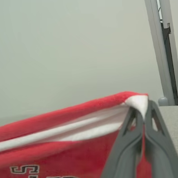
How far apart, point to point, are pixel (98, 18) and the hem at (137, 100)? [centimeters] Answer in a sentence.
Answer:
They're about 64cm apart.
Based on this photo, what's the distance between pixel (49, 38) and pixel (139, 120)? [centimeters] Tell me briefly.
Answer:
Roughly 78cm.
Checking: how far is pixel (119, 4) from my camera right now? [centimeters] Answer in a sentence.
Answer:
I'd estimate 63cm.
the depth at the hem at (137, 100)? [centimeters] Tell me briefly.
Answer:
Depth: 10cm.
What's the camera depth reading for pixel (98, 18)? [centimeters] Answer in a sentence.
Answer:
That's 69cm.
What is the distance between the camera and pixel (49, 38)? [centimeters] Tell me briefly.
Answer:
82cm, roughly.
